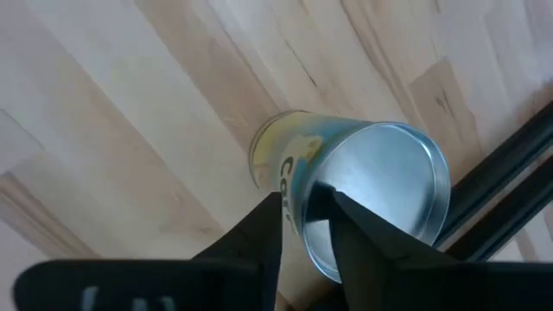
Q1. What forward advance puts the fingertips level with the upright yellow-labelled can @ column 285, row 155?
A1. 2.2 cm along the approach axis.

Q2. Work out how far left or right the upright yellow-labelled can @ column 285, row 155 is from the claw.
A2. Maybe 0.9 cm to the left.

